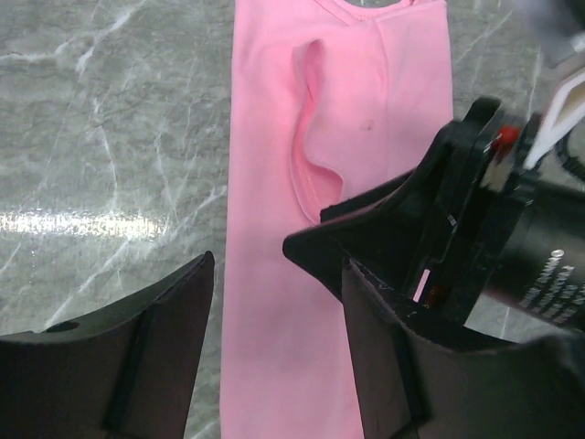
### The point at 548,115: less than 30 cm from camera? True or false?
True

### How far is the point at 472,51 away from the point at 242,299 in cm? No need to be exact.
33

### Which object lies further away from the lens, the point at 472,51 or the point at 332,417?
point at 472,51

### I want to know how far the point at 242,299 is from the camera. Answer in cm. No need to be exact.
27

